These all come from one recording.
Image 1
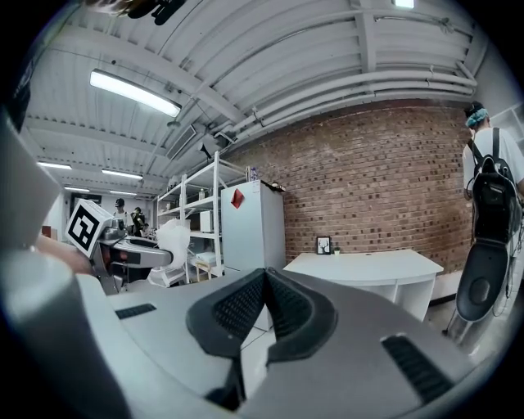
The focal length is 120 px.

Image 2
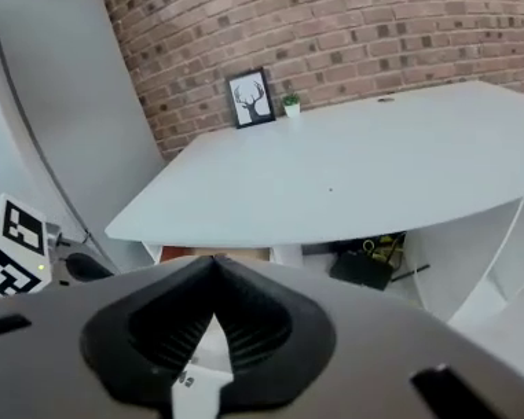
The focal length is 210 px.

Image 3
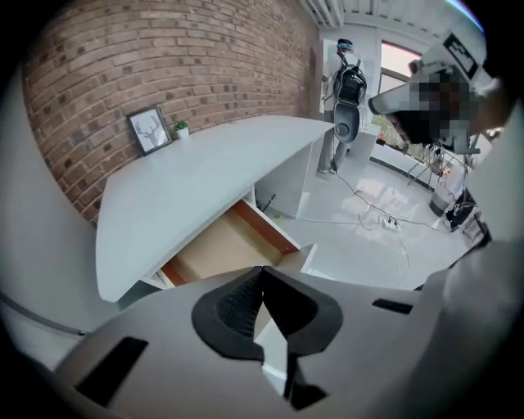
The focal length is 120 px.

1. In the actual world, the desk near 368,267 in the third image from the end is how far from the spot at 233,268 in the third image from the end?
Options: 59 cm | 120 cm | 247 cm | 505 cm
120 cm
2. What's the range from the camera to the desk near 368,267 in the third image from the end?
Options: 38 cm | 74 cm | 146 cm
74 cm
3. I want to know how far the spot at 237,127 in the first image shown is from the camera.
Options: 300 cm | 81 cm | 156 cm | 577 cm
156 cm
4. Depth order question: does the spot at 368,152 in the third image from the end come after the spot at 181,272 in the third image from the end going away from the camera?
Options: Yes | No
No
